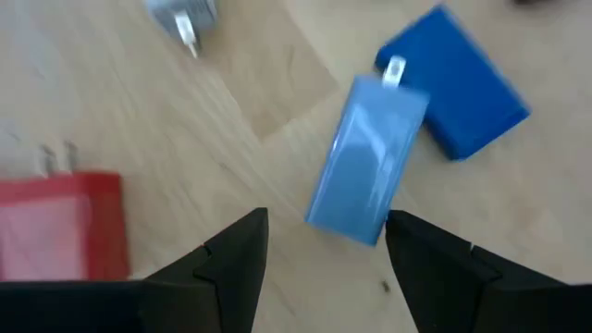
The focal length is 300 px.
Taking pixel (420, 102) as the reference, how far behind it is pixel (187, 188) in depth? Roughly is fine. Use a full sentence.
Pixel (187, 188) is more remote from the camera than pixel (420, 102) by 52 mm.
In this picture, how far from the camera is pixel (35, 32)? Roughly is fine. Use a full sentence.
The estimated depth of pixel (35, 32) from the camera is 169 mm.
Under 270 mm from the camera, pixel (373, 293)? Return a boolean.
True
What is the true 3D distance from pixel (301, 60) to pixel (187, 188)? Roughly is fine. Tell me briefly.
As the crow flies, pixel (301, 60) to pixel (187, 188) is 87 mm.
At what distance from the camera does pixel (410, 40) appear? Roughly is fine. Tell me briefly.
Judging by eye, pixel (410, 40) is 129 mm from the camera.
From this vantage point, how far off is pixel (350, 80)? Roughly is fine. Tell me briefly.
The camera is separated from pixel (350, 80) by 148 mm.
What distance separates pixel (301, 60) from the camera? Roughly is fine. Tell me briefly.
Judging by eye, pixel (301, 60) is 151 mm from the camera.
